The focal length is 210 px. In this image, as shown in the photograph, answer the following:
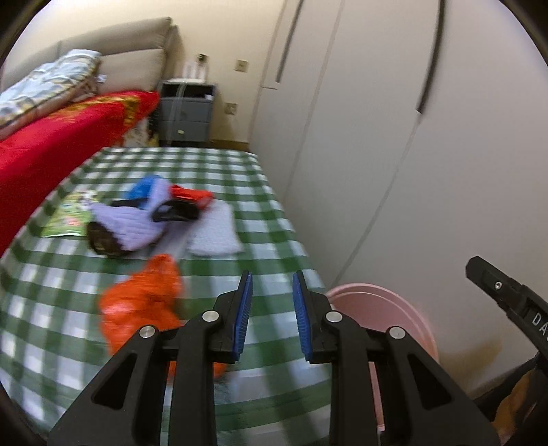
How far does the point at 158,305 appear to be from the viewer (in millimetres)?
138

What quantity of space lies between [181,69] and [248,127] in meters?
0.710

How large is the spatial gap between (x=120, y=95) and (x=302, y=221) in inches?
41.87

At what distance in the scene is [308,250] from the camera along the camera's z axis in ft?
2.269

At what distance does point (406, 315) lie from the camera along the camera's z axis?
0.304 metres

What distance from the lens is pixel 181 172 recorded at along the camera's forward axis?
1.418ft

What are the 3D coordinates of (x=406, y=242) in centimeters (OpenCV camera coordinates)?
(25.1, 3.6, 34.4)

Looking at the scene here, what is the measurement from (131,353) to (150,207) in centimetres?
23.6

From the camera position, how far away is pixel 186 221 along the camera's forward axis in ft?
0.902

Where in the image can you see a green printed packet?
(70, 216)

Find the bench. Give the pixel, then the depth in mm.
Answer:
(212, 165), 495 mm

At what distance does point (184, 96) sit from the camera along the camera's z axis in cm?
101.4

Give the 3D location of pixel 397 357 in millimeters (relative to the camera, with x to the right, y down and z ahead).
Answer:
(42, 45, 51)

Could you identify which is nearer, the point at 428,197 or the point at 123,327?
the point at 123,327

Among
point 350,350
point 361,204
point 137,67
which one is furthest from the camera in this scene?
point 137,67

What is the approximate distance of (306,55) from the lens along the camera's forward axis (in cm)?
67.3

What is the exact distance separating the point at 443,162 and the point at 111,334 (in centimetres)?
46.9

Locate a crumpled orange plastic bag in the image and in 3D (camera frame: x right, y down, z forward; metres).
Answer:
(144, 302), at (-0.095, 0.057, 0.124)

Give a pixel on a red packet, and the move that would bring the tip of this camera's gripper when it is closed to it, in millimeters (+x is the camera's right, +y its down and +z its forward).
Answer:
[192, 196], offset (-116, -74, 151)

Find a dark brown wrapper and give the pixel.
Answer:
(102, 242)

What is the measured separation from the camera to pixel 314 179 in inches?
26.18

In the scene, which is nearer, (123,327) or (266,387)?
(123,327)
